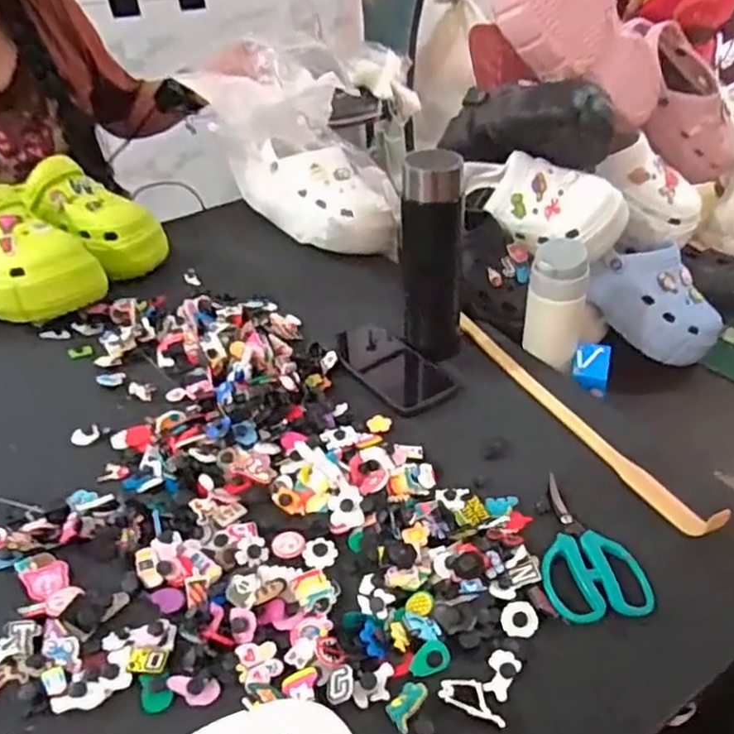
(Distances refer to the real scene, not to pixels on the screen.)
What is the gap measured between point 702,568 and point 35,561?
20.96 inches

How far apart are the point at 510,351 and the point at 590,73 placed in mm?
359

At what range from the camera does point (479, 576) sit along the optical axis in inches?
18.76

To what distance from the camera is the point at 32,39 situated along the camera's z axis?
45.20 inches

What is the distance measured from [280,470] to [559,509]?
0.254 m

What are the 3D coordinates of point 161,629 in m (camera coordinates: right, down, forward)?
(-0.146, 0.190, 0.461)

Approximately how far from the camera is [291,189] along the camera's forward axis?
0.984m

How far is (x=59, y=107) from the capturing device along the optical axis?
3.867 feet

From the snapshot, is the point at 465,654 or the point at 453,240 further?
the point at 453,240

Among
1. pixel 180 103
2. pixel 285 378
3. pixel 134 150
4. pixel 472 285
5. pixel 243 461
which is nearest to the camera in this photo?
pixel 243 461

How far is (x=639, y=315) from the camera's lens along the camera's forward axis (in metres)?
0.859

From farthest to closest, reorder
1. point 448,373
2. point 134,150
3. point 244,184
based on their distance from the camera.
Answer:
point 134,150 → point 244,184 → point 448,373

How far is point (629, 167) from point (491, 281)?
274 mm

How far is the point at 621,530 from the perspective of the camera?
52.1cm

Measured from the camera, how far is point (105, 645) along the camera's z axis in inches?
17.94

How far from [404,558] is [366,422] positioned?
18.9 centimetres

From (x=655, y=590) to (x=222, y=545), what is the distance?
0.352 m

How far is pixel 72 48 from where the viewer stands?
3.938ft

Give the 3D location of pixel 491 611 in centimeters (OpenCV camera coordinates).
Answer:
(9.2, 18.2, 45.3)

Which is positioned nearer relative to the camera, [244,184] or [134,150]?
[244,184]

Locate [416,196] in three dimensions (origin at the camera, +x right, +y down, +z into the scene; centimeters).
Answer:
(5.2, -16.0, 66.6)

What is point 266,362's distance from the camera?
2.278ft
